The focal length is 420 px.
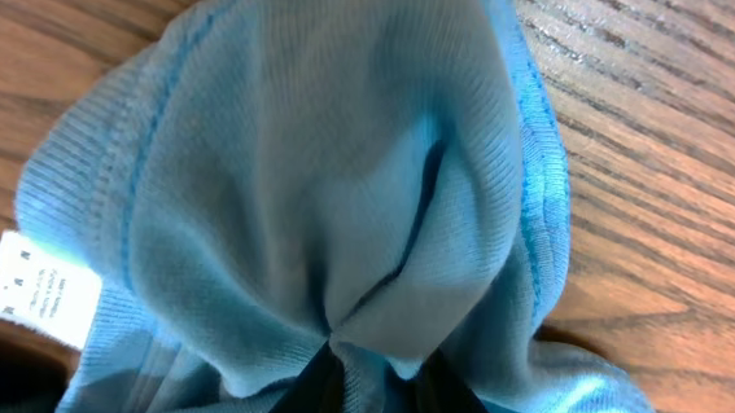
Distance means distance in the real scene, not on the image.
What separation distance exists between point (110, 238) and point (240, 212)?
0.03 meters

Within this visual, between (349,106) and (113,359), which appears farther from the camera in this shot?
(113,359)

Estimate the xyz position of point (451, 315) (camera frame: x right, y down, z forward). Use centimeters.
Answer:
(1.6, 2.0, 7.8)

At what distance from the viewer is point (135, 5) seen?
0.245 ft

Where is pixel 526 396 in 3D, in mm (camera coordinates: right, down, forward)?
(33, 39, 85)

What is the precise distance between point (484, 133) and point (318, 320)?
4.7 centimetres

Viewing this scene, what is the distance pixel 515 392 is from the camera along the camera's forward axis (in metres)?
0.08

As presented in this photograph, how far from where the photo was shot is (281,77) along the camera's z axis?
72 mm

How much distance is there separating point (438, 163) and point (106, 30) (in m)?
0.06

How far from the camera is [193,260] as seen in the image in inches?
3.24

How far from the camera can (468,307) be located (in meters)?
0.08

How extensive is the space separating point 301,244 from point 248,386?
0.04 m

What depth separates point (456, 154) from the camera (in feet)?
0.24

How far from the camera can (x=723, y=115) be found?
0.247 feet

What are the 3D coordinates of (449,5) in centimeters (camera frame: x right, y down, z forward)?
(1.3, -3.2, 6.6)

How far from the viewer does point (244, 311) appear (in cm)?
8.5

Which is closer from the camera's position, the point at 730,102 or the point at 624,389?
the point at 730,102

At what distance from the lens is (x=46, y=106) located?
0.08 m

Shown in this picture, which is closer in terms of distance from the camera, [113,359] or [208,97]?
[208,97]
